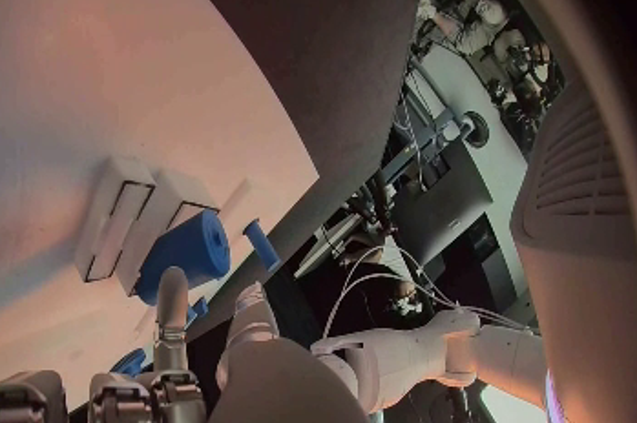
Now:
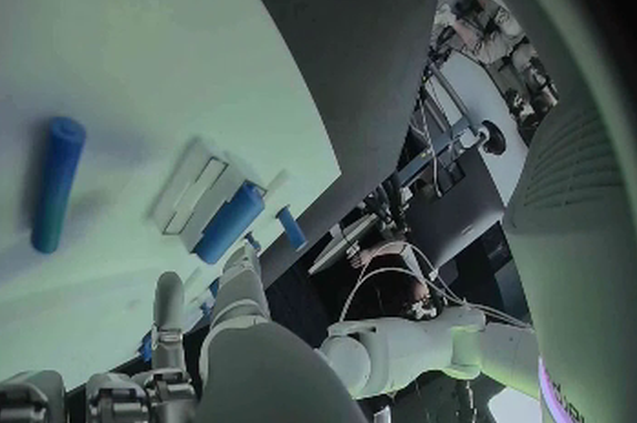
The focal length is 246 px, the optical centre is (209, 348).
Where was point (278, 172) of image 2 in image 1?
[238, 183]
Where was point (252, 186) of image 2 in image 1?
[198, 207]
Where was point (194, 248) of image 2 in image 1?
[133, 290]
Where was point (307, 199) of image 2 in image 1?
[280, 209]
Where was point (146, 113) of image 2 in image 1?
[21, 146]
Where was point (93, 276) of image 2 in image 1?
[21, 333]
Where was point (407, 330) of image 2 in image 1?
[397, 342]
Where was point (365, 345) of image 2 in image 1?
[352, 364]
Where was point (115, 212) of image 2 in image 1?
[22, 267]
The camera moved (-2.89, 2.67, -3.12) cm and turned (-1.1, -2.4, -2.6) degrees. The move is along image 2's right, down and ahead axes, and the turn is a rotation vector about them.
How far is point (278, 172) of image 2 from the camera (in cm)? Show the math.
Same point in image 1: (238, 183)
Lens distortion: too large to triangulate
Depth ≈ 19.9 cm
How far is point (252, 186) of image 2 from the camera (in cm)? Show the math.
Same point in image 1: (198, 207)
Lens distortion: too large to triangulate
Depth ≈ 15.5 cm
